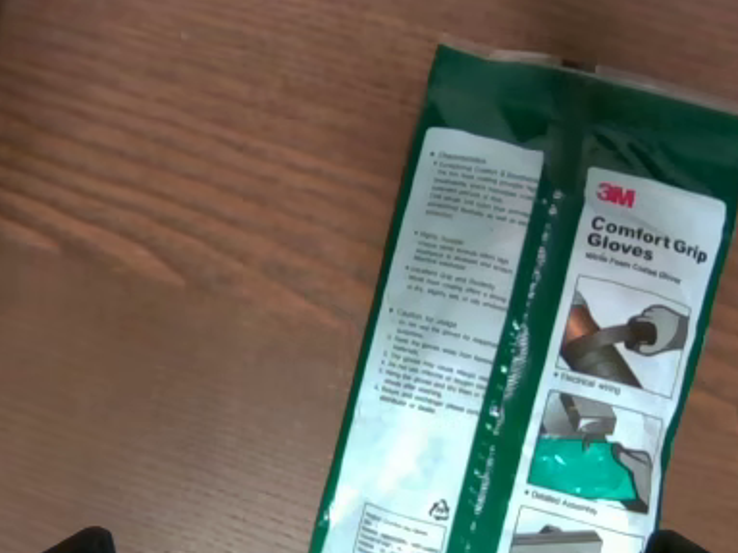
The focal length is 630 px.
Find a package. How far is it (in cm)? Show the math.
Position in the image: (569, 199)
Edges: (360, 360), (674, 433)
Span in pixels = √((674 − 360)² + (433 − 360)²) = 322 px
True span ≈ 12.9 cm
Depth = focal length × true span / span in pixels = 630 × 12.9 / 322 = 25.2 cm
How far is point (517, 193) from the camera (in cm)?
25.6
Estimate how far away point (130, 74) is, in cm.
28.2
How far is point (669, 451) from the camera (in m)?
0.26
